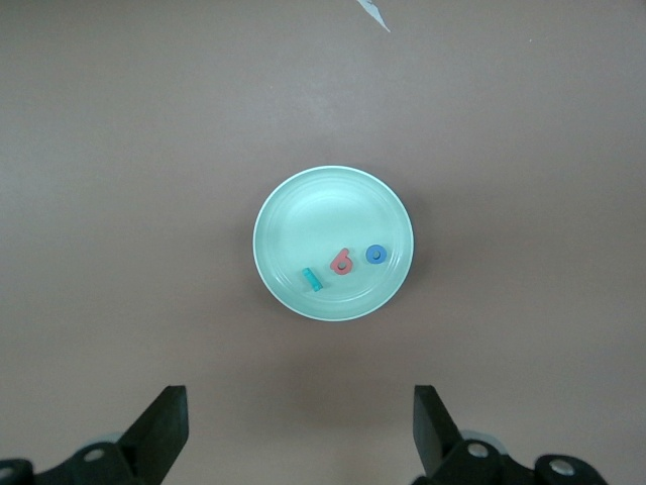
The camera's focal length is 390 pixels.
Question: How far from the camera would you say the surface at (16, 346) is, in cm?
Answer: 56 centimeters

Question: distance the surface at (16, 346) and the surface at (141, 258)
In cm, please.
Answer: 24 centimeters

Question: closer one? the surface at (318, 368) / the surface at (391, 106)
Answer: the surface at (391, 106)

